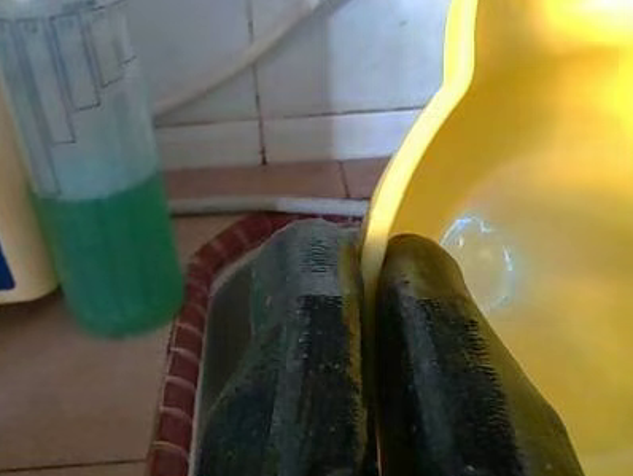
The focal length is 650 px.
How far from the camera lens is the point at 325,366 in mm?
66

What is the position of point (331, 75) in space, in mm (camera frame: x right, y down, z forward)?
(11, -116, 454)

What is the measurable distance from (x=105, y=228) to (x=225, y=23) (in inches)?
7.87

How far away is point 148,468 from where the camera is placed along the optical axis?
26.2 centimetres

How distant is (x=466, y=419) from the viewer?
0.061 metres

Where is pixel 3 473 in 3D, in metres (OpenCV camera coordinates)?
(-0.126, 0.095, 0.259)

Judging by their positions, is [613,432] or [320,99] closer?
[613,432]

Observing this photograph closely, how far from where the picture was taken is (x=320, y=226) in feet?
0.313

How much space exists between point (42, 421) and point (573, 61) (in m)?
0.259

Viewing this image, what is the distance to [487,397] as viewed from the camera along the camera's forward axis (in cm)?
6.3

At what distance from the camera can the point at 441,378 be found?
0.065 metres

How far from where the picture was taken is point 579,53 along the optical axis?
0.428ft

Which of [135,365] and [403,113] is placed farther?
[403,113]

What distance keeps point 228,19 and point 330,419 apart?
0.407m

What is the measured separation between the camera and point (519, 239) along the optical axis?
144mm

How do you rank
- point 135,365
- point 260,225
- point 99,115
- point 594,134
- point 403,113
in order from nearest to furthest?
point 594,134
point 99,115
point 135,365
point 260,225
point 403,113

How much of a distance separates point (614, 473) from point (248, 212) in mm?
312

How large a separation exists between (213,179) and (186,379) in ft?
0.634

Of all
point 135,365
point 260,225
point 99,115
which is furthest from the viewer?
point 260,225

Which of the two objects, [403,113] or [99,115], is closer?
[99,115]

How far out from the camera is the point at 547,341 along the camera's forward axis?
14.5cm

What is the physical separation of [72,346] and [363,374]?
286 mm

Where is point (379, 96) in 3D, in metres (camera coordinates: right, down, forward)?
(0.046, -0.104, 0.464)
